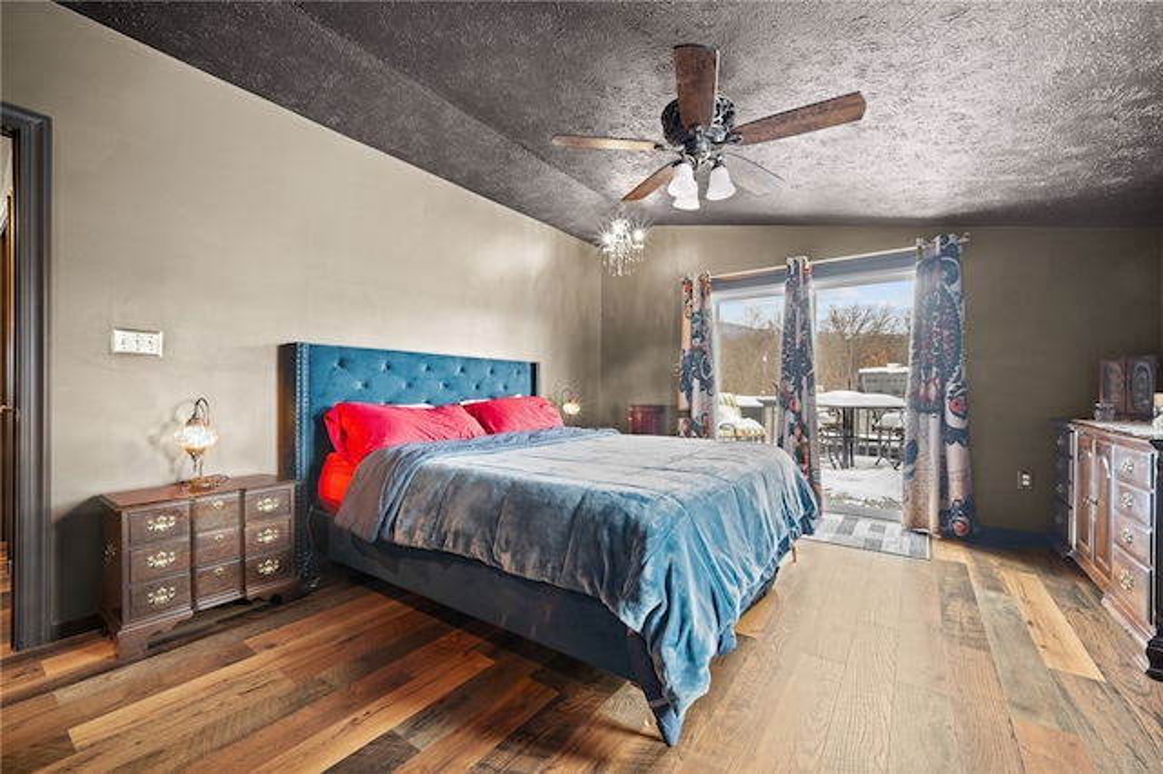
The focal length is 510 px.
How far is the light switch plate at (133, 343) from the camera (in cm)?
241.2
